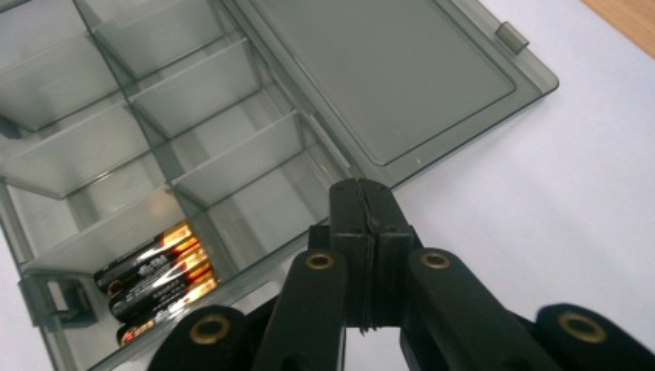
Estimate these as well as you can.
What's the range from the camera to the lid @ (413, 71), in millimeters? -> 206
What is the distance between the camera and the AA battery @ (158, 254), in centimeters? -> 16.0
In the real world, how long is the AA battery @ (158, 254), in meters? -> 0.049
